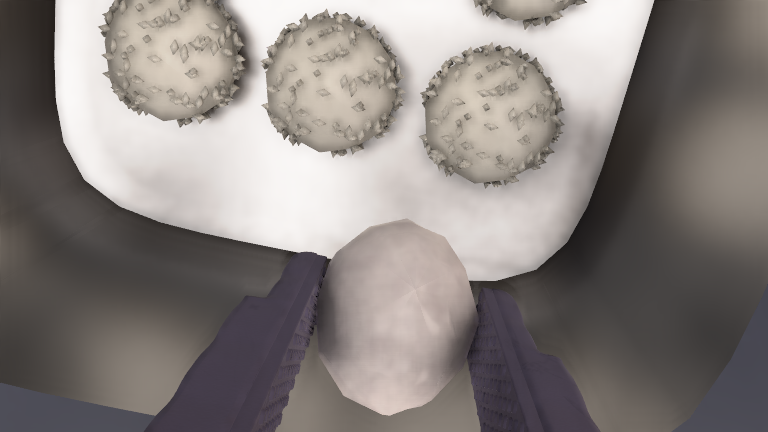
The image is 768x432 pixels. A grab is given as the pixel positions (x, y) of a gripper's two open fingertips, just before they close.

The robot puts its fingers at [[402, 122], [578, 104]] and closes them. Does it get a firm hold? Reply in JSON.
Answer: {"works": false, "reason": "blocked"}

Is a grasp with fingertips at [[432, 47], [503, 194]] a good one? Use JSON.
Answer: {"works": true}

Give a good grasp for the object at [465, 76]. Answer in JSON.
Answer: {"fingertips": [[413, 156], [552, 56]]}

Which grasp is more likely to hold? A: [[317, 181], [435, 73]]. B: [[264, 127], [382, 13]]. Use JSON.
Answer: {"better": "B", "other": "slips"}

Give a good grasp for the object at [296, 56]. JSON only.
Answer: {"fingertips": [[279, 9], [385, 155]]}

